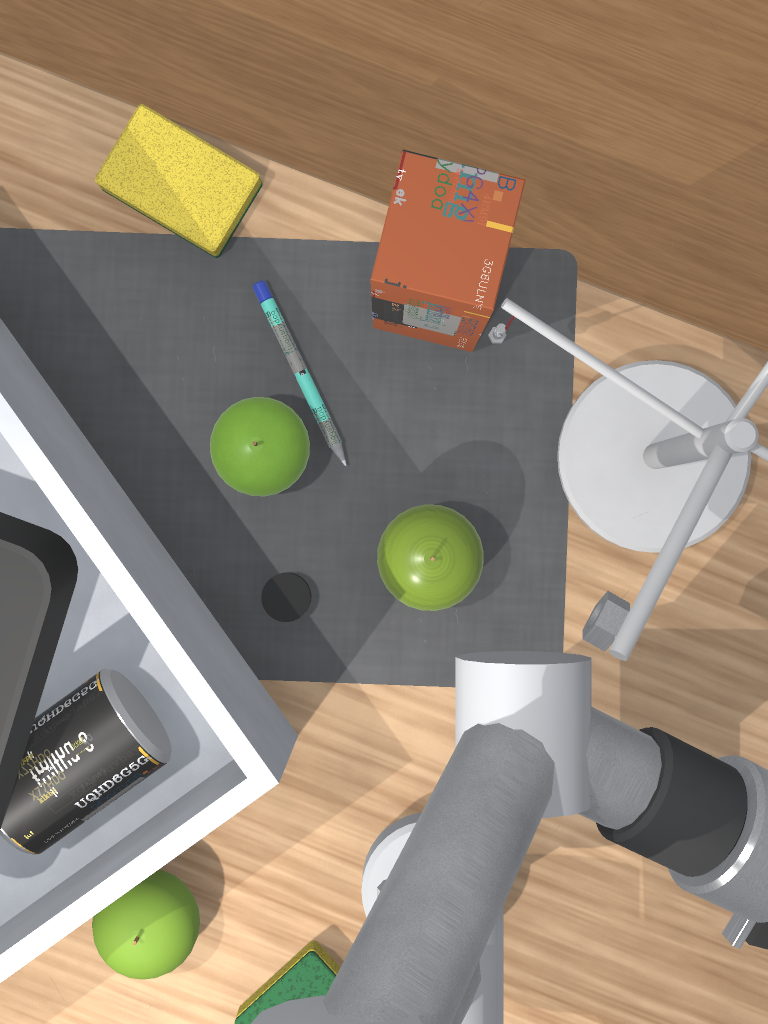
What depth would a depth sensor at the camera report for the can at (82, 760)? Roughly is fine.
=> 33 in
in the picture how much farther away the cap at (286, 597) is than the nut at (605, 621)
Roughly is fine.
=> 8 in
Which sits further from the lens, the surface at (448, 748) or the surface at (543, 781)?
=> The surface at (448, 748)
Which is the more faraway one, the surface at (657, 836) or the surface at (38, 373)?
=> The surface at (38, 373)
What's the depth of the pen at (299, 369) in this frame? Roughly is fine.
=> 36 in
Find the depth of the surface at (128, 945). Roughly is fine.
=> 34 in
